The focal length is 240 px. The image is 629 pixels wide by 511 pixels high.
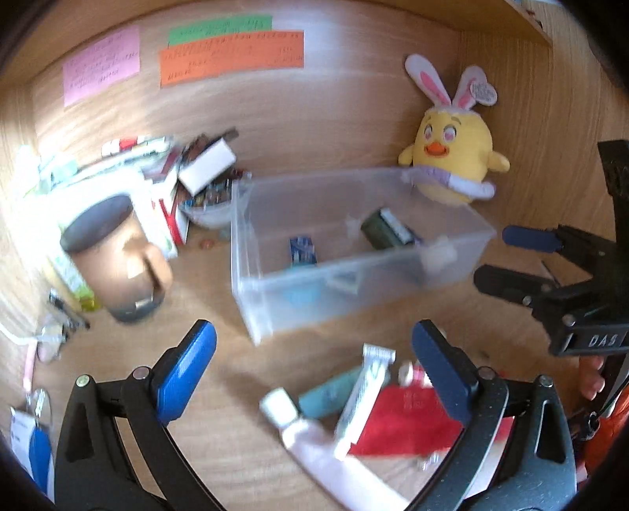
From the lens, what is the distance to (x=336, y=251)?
0.289m

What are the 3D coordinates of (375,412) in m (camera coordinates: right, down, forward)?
(0.042, 0.107, 0.136)

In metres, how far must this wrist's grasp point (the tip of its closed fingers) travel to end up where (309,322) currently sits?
0.083

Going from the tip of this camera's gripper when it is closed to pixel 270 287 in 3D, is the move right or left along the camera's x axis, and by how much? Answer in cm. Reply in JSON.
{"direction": "left", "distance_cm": 2.9}

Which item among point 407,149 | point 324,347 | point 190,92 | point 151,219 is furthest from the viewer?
point 407,149

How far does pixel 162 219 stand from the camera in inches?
9.75

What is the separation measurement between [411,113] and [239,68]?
0.313 m

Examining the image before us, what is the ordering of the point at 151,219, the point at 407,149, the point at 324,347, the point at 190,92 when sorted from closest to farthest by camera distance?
the point at 324,347, the point at 151,219, the point at 190,92, the point at 407,149

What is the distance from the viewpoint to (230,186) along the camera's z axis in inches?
11.58

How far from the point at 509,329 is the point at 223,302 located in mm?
313

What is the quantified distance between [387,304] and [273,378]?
0.428 ft

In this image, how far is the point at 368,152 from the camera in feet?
1.335

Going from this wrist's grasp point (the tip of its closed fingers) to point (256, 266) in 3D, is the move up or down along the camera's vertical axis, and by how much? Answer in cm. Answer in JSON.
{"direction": "up", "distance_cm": 2.2}

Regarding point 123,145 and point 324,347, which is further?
point 123,145

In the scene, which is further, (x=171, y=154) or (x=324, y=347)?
(x=171, y=154)

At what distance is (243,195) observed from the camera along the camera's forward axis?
10.66 inches

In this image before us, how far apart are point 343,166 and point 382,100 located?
0.143 meters

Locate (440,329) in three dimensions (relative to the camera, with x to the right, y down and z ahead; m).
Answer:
(0.123, 0.073, 0.205)

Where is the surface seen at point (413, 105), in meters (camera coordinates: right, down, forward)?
(0.185, -0.279, 0.364)

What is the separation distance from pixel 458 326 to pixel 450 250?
0.263 feet

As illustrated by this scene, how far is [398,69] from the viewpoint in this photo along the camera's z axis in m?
0.310

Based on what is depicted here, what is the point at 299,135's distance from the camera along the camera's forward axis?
351 mm

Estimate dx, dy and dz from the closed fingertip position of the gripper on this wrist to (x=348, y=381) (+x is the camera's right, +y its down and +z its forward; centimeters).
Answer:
(2.5, 5.9, 3.1)

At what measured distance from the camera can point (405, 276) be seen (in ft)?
0.668

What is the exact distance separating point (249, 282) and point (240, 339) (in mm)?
81

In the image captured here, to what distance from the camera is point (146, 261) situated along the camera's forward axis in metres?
0.190

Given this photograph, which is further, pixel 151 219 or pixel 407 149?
pixel 407 149
